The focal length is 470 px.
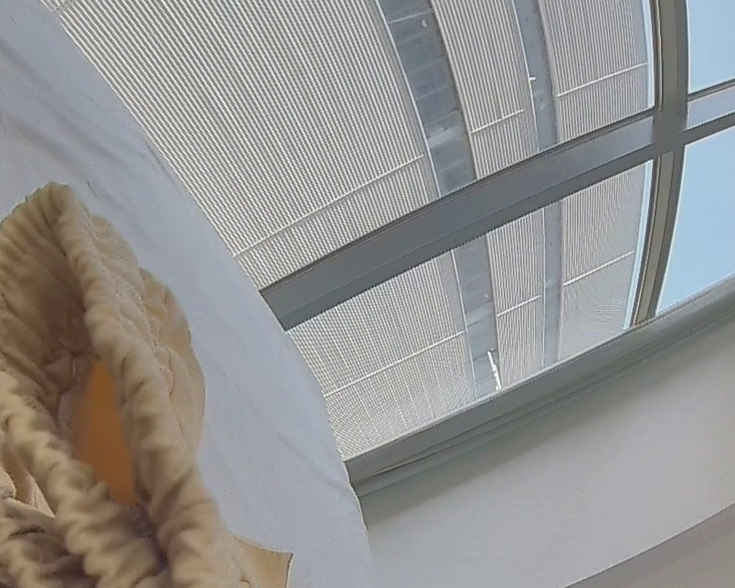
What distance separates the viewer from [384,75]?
136.3 centimetres

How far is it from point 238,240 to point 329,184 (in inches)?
12.89

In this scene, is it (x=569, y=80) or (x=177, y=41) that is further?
(x=569, y=80)

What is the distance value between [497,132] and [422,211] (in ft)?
1.174

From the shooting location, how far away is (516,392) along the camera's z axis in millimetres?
2184

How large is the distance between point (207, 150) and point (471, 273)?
1058 mm

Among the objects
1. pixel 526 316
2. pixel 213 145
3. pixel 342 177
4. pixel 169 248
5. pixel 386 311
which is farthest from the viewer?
pixel 526 316

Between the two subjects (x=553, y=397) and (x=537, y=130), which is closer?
(x=537, y=130)

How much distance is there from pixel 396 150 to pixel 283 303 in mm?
597

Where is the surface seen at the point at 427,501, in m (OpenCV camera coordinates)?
(0.318, 0.929, 2.128)

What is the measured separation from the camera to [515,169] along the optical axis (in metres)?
1.710

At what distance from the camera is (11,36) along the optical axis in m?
0.475

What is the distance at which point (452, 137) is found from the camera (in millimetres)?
1585

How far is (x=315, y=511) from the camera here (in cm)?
76.4

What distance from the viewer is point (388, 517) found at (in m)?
2.110

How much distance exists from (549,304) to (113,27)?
75.70 inches

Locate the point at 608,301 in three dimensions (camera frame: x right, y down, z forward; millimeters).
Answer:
(1148, -16, 2328)

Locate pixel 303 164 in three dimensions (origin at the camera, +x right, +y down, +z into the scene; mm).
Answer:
(-170, -381, 1431)

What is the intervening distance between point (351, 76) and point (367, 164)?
0.277 metres

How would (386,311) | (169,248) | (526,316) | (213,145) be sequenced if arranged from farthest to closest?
(526,316), (386,311), (213,145), (169,248)

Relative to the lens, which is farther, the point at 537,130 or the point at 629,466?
the point at 629,466

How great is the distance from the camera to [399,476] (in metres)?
2.163

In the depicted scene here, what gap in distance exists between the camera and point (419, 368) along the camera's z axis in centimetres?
215.0
